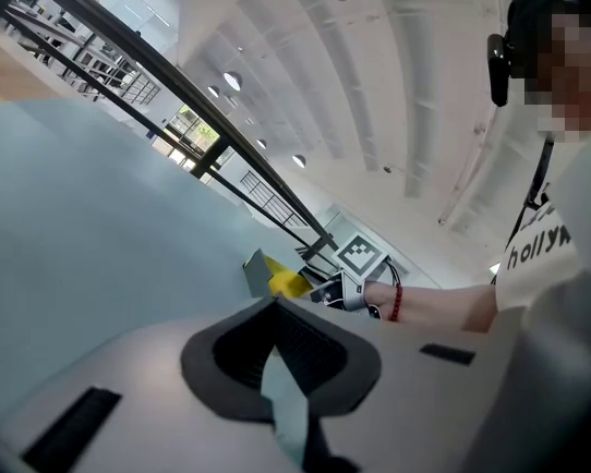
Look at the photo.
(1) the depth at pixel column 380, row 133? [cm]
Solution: 318.9
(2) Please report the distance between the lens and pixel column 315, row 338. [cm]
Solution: 7.2
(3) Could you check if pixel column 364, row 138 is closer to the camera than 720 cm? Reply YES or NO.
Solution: YES.
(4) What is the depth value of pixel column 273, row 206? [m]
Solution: 6.177
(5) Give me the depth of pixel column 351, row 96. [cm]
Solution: 272.1
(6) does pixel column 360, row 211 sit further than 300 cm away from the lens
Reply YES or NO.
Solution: YES.
